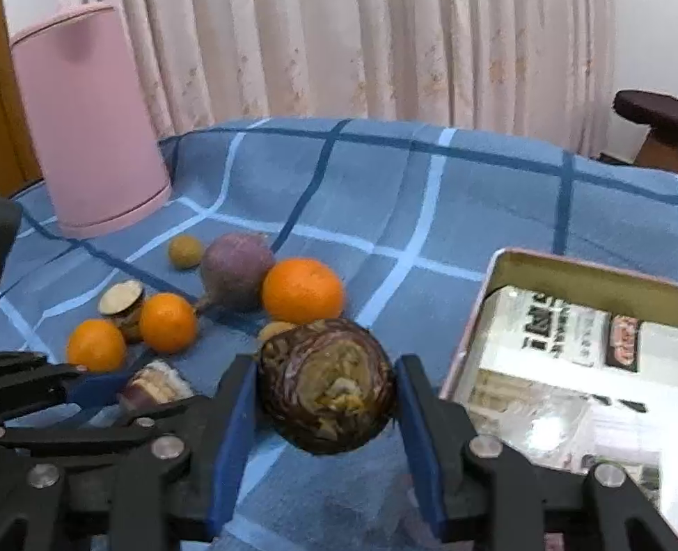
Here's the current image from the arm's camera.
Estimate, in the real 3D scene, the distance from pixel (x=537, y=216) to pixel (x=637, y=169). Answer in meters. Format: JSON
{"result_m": 0.105}
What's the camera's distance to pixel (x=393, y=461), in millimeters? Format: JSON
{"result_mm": 176}
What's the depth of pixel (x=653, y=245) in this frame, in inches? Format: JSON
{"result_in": 9.7}
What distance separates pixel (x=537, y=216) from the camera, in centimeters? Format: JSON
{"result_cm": 29.0}
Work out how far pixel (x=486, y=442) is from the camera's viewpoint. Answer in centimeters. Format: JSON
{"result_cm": 7.8}
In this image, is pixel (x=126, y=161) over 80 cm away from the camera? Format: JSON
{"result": false}
